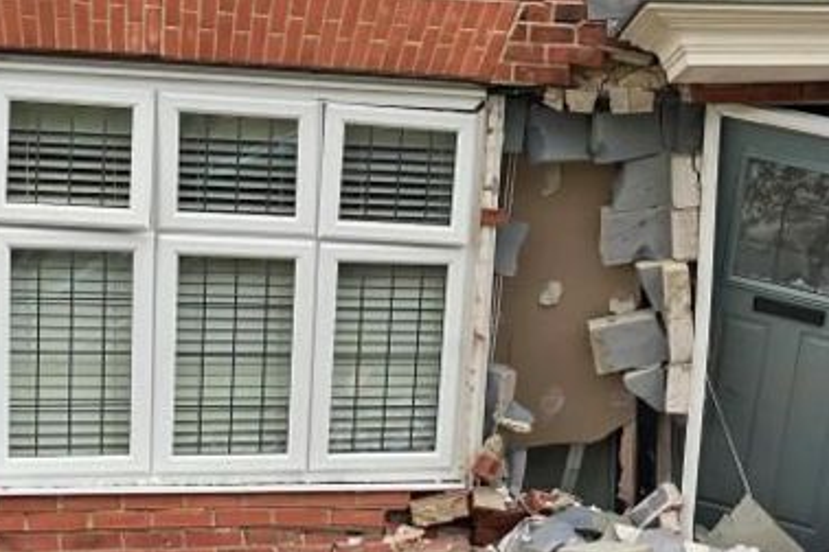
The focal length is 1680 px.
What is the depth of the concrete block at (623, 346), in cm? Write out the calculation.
Edges: (589, 349), (665, 335)
Real span ≈ 32.5 cm
Span in pixels = √((665 − 589)² + (349 − 335)²) = 77 px
Distance = focal length × real span / span in pixels = 1680 × 32.5 / 77 = 709.1 cm
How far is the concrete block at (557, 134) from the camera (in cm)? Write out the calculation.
Edges: (525, 134), (591, 134)
Real span ≈ 27.5 cm
Span in pixels = 591 − 525 = 66 px
Distance = focal length × real span / span in pixels = 1680 × 27.5 / 66 = 700.0 cm
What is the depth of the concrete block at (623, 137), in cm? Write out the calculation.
Edges: (590, 137), (664, 137)
Real span ≈ 31.1 cm
Span in pixels = 664 − 590 = 74 px
Distance = focal length × real span / span in pixels = 1680 × 31.1 / 74 = 706.1 cm
